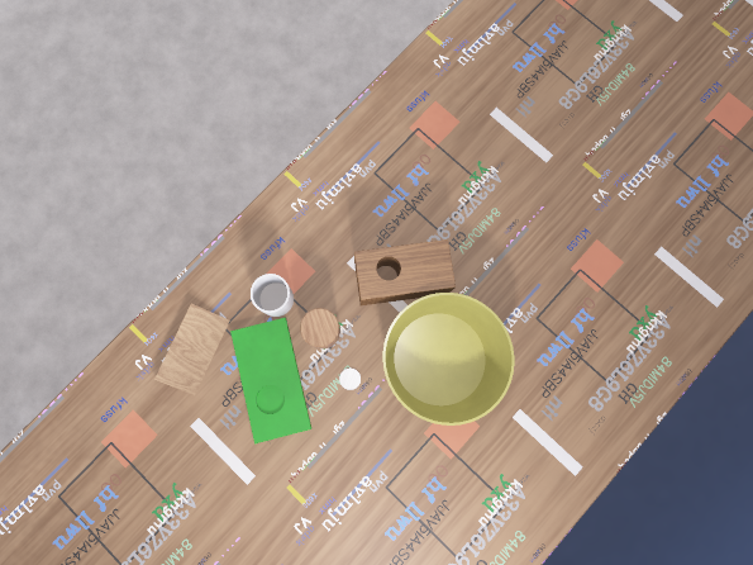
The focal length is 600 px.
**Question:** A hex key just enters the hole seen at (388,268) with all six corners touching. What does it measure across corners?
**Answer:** 2.8 cm

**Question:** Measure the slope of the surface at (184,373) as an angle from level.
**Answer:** 16°

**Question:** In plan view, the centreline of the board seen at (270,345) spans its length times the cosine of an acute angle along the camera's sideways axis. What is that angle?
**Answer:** 75°

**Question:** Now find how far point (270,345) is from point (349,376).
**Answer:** 10.4 cm

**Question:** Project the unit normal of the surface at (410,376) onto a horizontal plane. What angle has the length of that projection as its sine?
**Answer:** 0°

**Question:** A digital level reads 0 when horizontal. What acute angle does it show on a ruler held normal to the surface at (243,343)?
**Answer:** 90°

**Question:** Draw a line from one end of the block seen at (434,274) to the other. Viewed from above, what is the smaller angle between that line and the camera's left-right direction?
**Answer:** 8°

